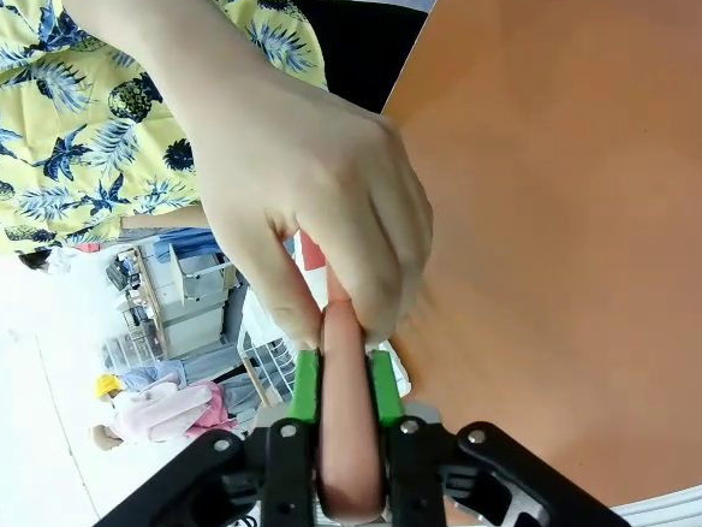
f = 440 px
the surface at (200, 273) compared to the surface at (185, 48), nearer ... The surface at (185, 48).
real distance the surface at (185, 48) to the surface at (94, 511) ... 5.57 meters.
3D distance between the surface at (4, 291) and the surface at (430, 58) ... 5.76 meters.
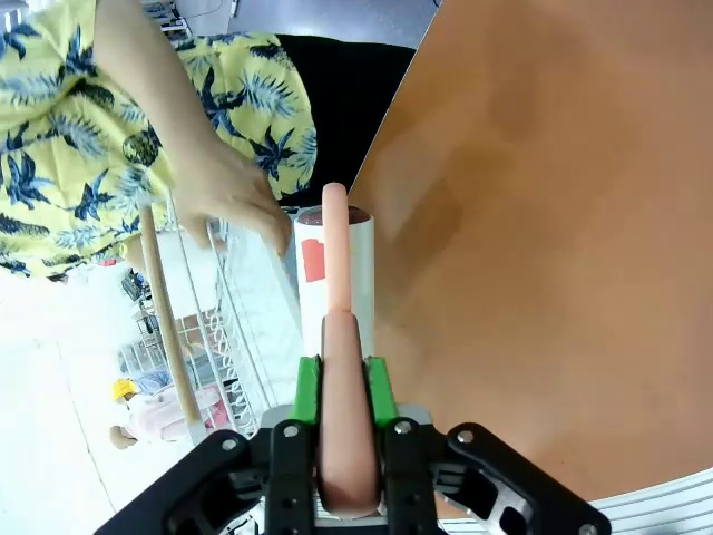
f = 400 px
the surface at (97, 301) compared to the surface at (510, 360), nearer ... The surface at (510, 360).
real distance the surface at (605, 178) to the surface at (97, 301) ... 5.78 meters.
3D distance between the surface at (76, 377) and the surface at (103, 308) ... 1.05 meters.
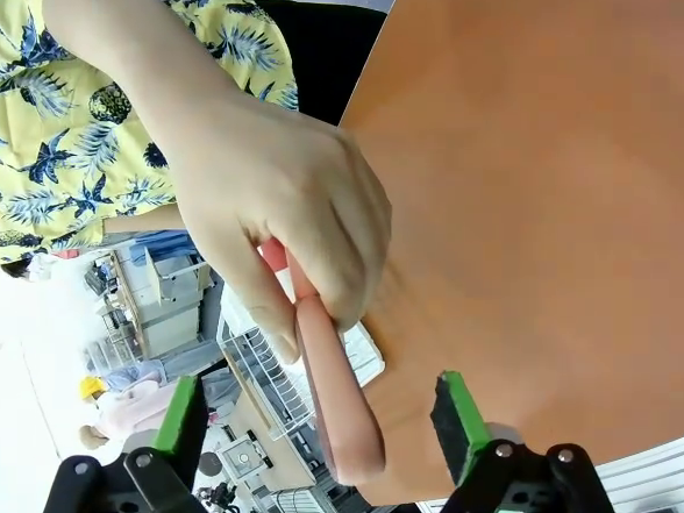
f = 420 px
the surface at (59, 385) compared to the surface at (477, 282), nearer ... The surface at (477, 282).
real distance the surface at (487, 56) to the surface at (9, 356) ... 6.10 meters.
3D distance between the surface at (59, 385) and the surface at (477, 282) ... 5.64 meters.
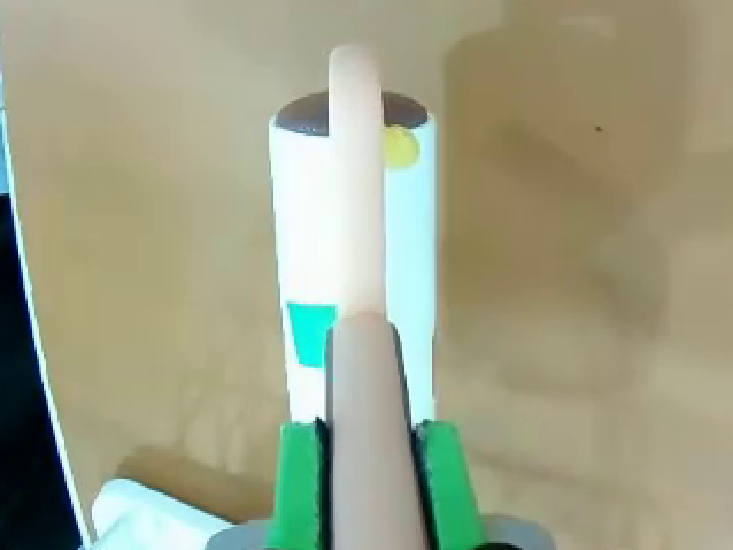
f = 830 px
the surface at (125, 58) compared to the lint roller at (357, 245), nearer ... The lint roller at (357, 245).
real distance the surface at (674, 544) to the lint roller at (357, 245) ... 0.18 meters.
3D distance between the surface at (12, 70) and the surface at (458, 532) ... 0.32 meters.
